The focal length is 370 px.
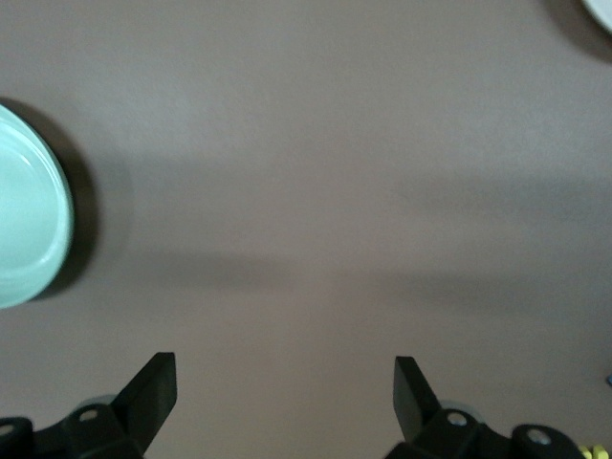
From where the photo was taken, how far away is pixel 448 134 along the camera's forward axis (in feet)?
1.00

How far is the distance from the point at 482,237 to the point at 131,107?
1.075ft

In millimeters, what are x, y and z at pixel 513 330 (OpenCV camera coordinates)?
(188, 89, 337)

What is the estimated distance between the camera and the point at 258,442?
1.271 ft

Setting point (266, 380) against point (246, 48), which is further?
point (266, 380)

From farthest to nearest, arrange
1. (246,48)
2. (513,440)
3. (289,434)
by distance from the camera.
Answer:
(289,434)
(246,48)
(513,440)

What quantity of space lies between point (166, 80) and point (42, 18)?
0.12 metres

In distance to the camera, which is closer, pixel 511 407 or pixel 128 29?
pixel 128 29

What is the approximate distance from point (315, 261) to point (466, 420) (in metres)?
0.24

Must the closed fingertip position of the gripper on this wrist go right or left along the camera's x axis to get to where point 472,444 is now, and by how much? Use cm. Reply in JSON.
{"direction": "right", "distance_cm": 5.3}

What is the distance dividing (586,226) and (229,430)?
0.39m

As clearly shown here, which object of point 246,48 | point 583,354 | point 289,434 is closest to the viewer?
point 246,48

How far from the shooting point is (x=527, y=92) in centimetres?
29.3

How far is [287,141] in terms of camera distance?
31.8 cm

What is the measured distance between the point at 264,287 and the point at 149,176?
14.6 centimetres

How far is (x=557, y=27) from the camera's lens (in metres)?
0.28

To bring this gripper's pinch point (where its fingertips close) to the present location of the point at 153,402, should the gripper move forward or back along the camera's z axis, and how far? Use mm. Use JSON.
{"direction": "back", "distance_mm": 35}

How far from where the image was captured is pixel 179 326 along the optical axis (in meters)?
0.37

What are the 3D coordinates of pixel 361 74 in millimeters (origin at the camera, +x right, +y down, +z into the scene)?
(43, -130, 302)

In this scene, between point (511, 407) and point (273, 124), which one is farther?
point (511, 407)

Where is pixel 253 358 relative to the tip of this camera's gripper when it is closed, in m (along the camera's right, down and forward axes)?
(-0.044, 0.061, 0.202)

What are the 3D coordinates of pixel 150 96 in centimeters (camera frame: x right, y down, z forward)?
(-13.8, -12.0, 32.0)

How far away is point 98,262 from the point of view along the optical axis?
1.175 feet

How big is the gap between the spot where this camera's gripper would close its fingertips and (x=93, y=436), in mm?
84

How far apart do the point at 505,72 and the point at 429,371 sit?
270 millimetres

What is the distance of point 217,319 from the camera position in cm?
36.0

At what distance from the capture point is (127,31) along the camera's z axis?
311 millimetres
